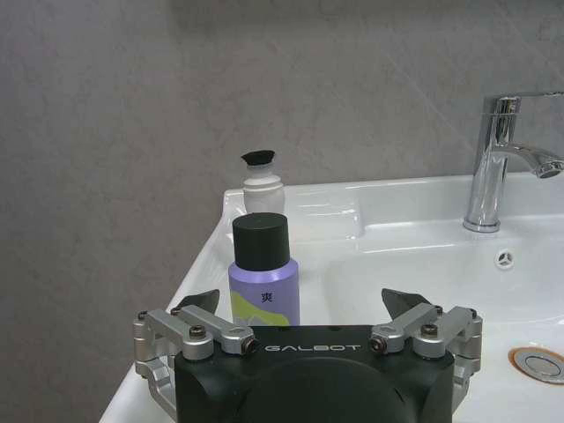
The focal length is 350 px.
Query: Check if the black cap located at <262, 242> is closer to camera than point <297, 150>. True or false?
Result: True.
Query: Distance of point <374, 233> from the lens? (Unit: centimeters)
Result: Its depth is about 52.8 cm.
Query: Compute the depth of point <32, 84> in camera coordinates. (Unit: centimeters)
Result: Maybe 52.0 cm.
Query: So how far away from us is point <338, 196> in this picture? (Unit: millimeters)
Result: 544 mm or so.
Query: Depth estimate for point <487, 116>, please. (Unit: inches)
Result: That's 18.2 in.
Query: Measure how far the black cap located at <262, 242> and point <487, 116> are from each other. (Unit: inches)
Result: approx 16.5 in
